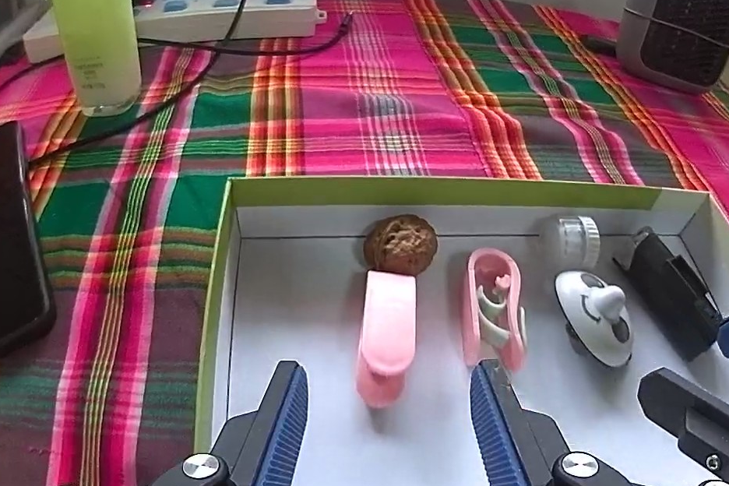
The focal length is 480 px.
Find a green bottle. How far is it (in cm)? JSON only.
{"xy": [93, 3], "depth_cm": 20.3}
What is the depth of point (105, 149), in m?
0.235
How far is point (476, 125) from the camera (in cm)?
27.2
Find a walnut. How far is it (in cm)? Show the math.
Pixel: (400, 244)
Opposite edges: (363, 237), (437, 249)
Size in the image = sqrt((437 - 363)^2 + (249 - 237)^2) = 75 px
True size ≈ 2.9 cm
Depth = focal length * true size / size in the image = 480 * 2.9 / 75 = 18.6 cm
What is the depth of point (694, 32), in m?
0.320
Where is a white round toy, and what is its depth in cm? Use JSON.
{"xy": [595, 318], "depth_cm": 17.0}
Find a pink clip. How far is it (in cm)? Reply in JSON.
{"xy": [385, 330], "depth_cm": 15.5}
